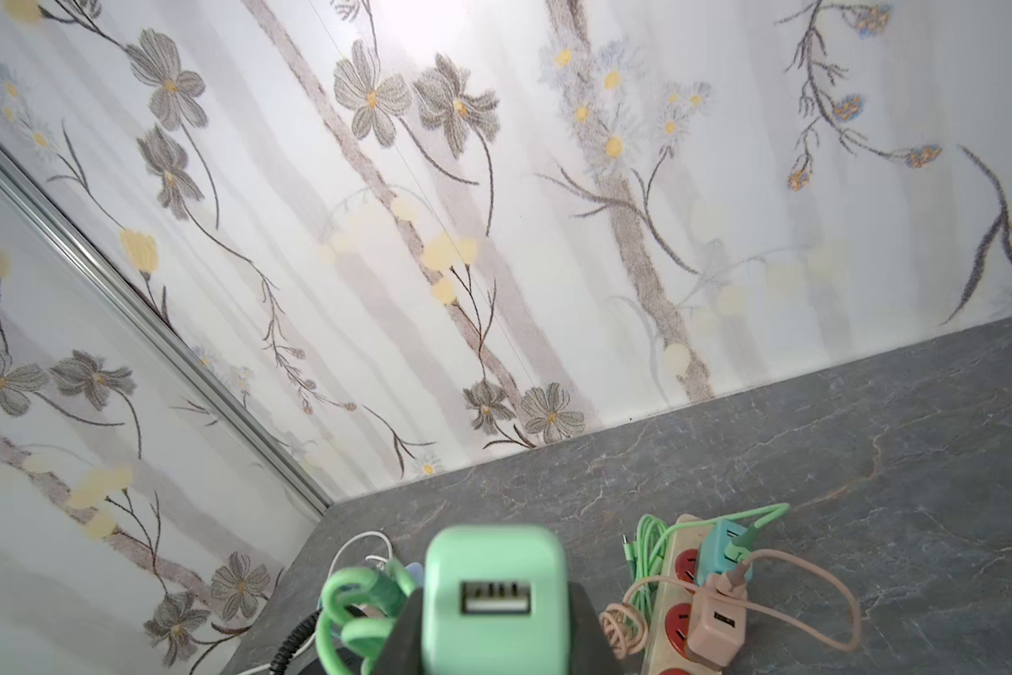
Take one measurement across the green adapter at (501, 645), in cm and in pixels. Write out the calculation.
True size: about 2.5 cm
Edges: (421, 645), (570, 645)
Size in the image = 570 - 421 = 149 px
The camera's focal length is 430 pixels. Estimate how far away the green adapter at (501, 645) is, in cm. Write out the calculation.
Depth = focal length * true size / size in the image = 430 * 2.5 / 149 = 7.2 cm
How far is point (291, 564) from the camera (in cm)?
83.5
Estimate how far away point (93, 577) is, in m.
0.651
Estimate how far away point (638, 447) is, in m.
0.564
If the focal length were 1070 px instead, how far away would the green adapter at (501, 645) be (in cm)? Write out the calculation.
Depth = focal length * true size / size in the image = 1070 * 2.5 / 149 = 18.0 cm
